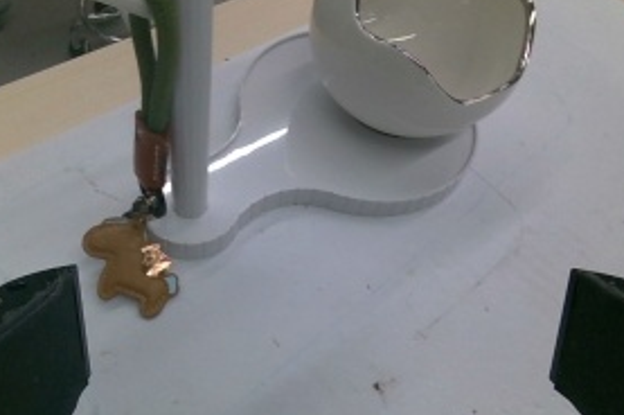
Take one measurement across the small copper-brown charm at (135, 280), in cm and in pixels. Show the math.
Actual size ~ 5.6 cm
Edge pixels: (113, 220), (149, 317)
Size in pixels = sqrt((149 - 113)**2 + (317 - 220)**2) = 103 px
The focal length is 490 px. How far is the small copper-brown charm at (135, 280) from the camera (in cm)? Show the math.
Depth = focal length * actual size / size in pixels = 490 * 5.6 / 103 = 26.6 cm
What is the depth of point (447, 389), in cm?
25.5
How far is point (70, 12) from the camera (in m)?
1.376
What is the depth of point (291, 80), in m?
0.347
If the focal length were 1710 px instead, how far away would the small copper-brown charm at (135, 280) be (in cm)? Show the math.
Depth = focal length * actual size / size in pixels = 1710 * 5.6 / 103 = 93.0 cm
